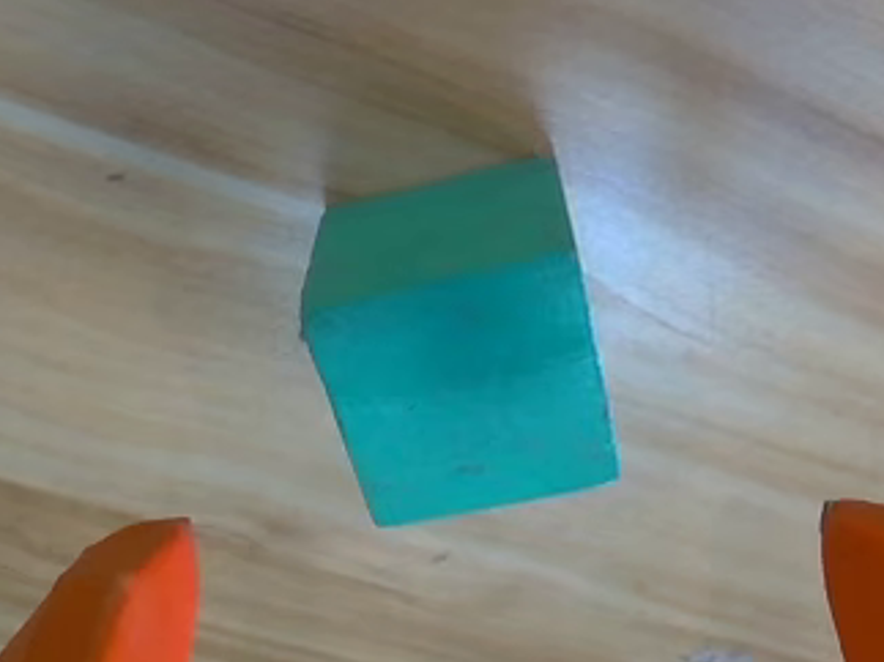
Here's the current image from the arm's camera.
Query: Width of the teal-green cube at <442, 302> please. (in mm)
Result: 39
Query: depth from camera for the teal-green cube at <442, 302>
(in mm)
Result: 151
